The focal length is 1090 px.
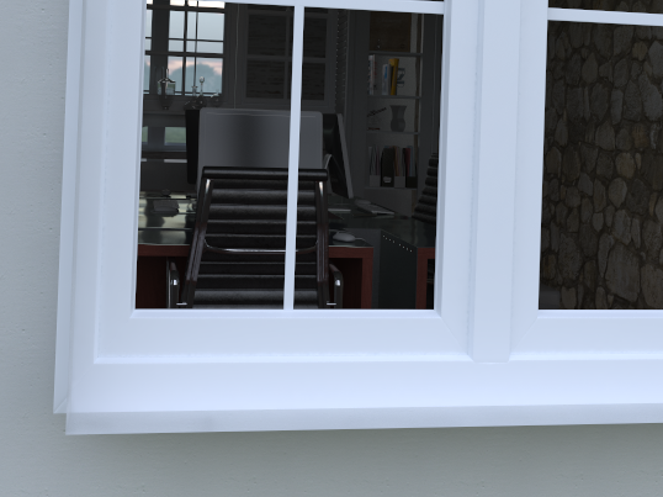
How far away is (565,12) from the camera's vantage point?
2.00m

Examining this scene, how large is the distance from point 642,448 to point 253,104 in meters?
5.89

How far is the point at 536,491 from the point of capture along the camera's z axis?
221 cm

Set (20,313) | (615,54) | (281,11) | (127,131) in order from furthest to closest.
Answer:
(281,11) → (615,54) → (20,313) → (127,131)

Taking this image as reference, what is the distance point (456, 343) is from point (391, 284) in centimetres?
242

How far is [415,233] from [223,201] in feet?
3.67

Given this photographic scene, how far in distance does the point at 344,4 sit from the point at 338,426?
0.73 meters

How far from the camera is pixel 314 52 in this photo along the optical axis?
25.8ft

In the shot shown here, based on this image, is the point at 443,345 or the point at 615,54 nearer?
the point at 443,345

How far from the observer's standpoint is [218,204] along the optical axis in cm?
363

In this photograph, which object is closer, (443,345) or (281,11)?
(443,345)

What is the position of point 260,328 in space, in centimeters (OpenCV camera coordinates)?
(-12, 14, 195)

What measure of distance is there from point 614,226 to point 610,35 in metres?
0.86

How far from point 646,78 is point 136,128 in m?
3.16

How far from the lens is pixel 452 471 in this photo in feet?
7.14

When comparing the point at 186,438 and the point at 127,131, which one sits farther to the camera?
the point at 186,438

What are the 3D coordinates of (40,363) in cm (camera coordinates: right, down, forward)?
(-52, 20, 201)

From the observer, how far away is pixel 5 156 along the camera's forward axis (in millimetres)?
1958

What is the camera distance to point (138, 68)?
6.10 ft

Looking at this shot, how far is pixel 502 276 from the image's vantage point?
6.56 feet

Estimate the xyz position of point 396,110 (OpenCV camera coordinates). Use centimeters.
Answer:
(46, -98, 776)

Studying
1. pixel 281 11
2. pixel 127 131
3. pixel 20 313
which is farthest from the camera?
pixel 281 11

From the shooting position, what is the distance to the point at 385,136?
952cm
